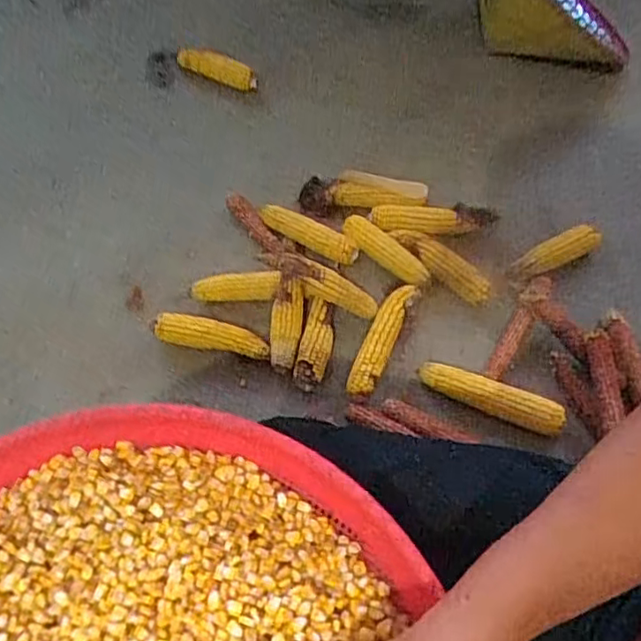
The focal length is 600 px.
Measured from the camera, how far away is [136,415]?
17.73 inches

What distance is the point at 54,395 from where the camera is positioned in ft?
3.271

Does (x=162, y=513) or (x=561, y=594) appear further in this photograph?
(x=162, y=513)

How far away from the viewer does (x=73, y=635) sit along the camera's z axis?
417 millimetres

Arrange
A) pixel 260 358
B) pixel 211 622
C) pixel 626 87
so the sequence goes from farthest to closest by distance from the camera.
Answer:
1. pixel 626 87
2. pixel 260 358
3. pixel 211 622

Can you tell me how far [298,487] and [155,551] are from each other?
0.112 meters

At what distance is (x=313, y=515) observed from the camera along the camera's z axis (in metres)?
0.451

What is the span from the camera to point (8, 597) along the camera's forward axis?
1.428 ft

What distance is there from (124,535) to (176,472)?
2.24 inches

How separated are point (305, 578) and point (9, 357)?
0.767 metres

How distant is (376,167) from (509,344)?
442 millimetres

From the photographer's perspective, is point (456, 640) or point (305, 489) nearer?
point (456, 640)

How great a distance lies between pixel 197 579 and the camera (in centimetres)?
42.7

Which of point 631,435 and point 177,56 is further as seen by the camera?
point 177,56

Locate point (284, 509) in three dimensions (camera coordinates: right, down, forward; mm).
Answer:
(-27, 142, 453)

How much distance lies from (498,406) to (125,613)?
60.9cm

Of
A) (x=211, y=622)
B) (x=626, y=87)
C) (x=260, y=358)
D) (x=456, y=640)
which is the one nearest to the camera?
(x=456, y=640)

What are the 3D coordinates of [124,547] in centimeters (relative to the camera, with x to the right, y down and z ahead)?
(-14.3, 16.6, 44.1)

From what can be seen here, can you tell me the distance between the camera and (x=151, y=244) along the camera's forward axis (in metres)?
1.122

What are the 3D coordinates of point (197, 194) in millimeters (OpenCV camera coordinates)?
(-224, -229, 1097)

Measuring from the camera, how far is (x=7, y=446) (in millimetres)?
450

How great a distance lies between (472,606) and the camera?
0.322 meters

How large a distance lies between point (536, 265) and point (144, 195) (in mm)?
704
